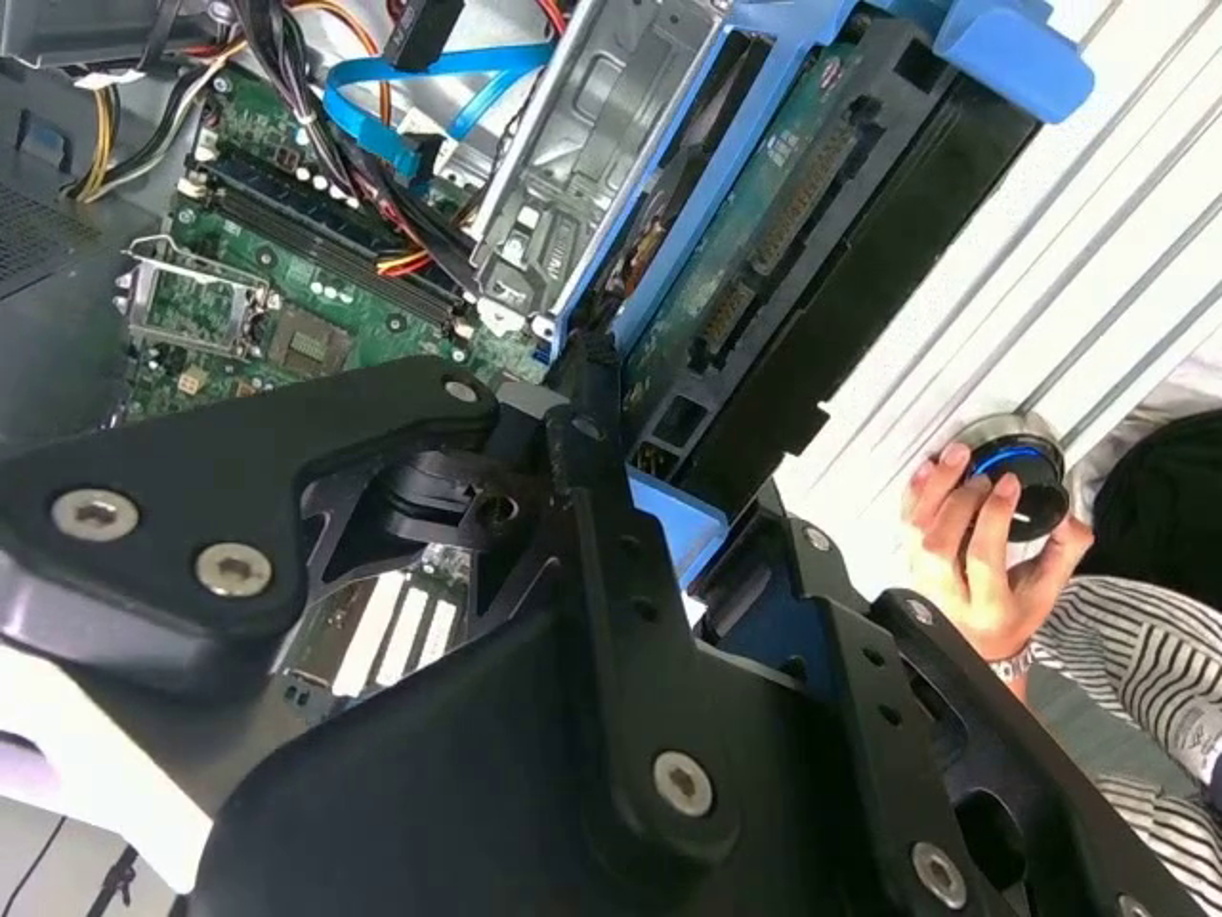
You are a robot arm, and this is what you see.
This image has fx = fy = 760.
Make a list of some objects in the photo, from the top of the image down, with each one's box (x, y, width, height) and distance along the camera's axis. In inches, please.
- green motherboard: [126, 71, 420, 349]; 16.2 in
- metal wristwatch: [989, 642, 46, 42]; 19.2 in

